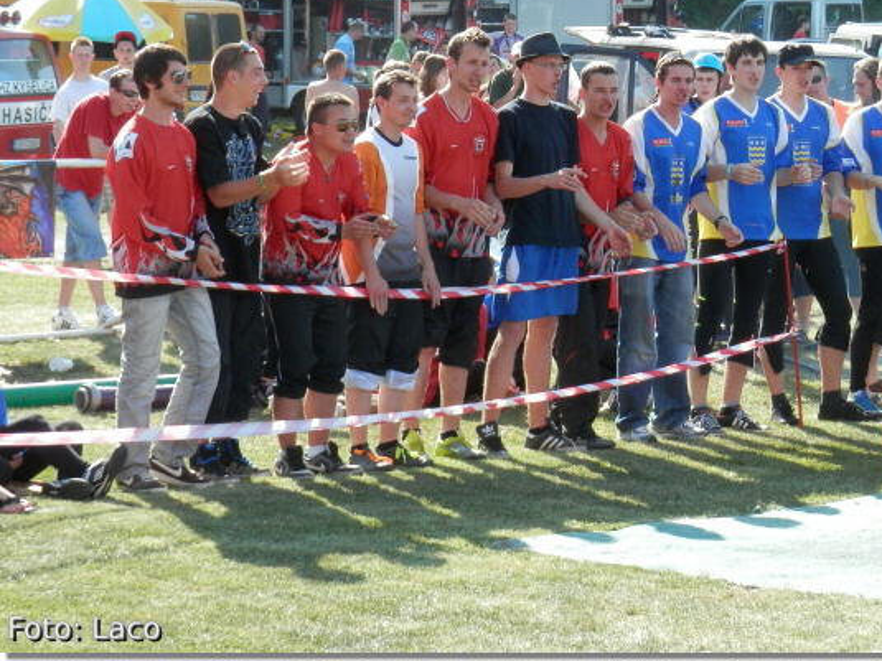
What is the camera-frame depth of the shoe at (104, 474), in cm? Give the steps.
Edge pixels: (125, 445), (93, 497)
Actual size parallel to the image plane ≈ 24.5 cm
Apparent size = √((125 − 93)² + (497 − 445)²) = 61 px
Focal length ≈ 3130 px
Depth = focal length × actual size ÷ apparent size = 3130 × 24.5 ÷ 61 = 1257.1 cm
